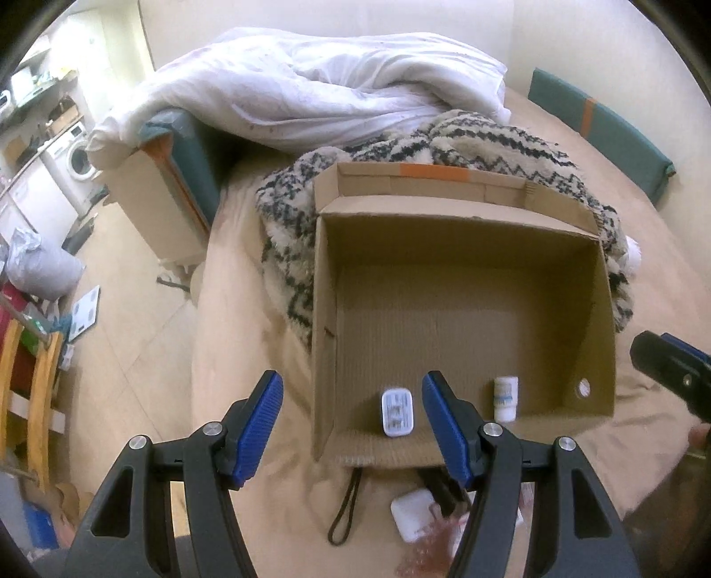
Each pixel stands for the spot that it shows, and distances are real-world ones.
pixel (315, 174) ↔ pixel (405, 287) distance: 9.1 inches.
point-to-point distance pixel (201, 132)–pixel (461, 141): 17.5 inches.
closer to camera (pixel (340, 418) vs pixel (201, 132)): Pixel (340, 418).
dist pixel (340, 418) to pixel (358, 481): 2.7 inches.
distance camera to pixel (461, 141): 14.6 inches.
